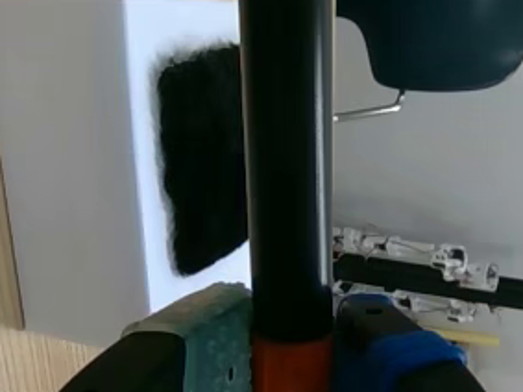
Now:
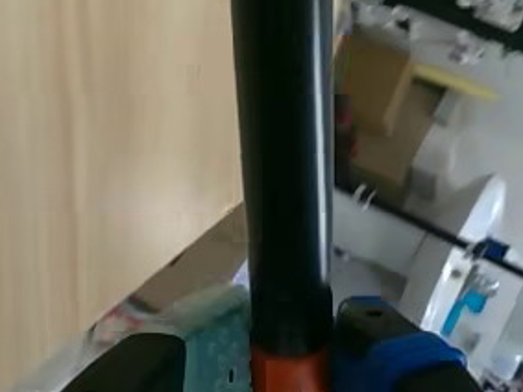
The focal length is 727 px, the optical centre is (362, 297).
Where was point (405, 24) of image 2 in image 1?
[406, 302]
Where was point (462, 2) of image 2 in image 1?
[447, 278]
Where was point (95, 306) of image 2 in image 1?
out of view
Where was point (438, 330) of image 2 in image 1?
out of view
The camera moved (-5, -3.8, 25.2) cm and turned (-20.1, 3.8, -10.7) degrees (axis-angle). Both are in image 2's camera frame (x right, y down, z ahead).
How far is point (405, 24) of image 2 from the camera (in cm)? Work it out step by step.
In image 1: (406, 302)
Lens distortion: small
Without the rotation = (406, 302) rotated by (20.1, -3.8, 10.7) degrees = (382, 43)
Shift in x = 382 - 405 = -23 px
Pixels from centre = 382 - 362 = 20 px
Depth = (focal length · move right - pixels from centre · move ahead) / shift = (727 · (-5) - 20 · 25.2) / (-23) = (-3635 - 504) / (-23) = -4139 / (-23) = 180.0 cm
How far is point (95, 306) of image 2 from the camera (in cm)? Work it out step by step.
In image 1: out of view, so can't triangulate
Depth by eye ≈ 33.4 cm
